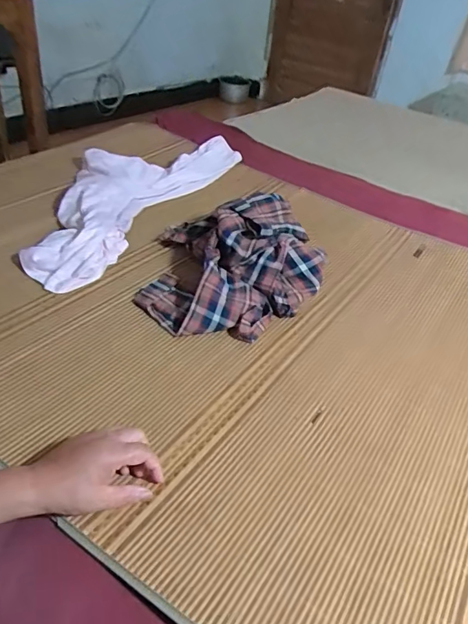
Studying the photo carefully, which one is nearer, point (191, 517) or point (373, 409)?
point (191, 517)

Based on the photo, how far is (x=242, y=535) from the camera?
519 millimetres

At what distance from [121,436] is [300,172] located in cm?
117.1

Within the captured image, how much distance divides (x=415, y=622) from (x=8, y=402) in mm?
591

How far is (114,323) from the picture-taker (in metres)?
0.773

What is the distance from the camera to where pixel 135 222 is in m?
1.001

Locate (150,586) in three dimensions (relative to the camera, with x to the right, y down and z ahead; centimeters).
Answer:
(-8.1, 26.5, 45.7)

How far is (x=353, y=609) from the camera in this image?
47.2 cm

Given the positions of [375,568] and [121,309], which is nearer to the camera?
[375,568]

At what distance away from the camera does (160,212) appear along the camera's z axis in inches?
42.04

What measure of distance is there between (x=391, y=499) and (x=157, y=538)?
0.938ft

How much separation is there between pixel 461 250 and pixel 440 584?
779 millimetres

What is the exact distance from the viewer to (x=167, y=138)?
4.752 ft

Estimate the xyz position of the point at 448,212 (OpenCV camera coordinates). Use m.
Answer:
(0.571, -0.264, 1.267)

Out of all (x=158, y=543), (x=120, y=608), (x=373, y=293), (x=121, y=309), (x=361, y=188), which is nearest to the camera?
(x=120, y=608)

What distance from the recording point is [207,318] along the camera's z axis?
75.1cm

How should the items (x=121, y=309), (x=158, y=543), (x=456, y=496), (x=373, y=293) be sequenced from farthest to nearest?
(x=373, y=293)
(x=121, y=309)
(x=456, y=496)
(x=158, y=543)

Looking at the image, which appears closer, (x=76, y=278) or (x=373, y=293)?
(x=76, y=278)

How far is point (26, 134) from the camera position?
2.226 m

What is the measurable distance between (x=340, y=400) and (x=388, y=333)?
0.711 ft

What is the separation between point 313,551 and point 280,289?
429 mm

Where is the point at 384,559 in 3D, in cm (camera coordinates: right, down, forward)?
(16.5, 27.1, 52.1)

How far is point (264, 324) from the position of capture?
2.628 ft
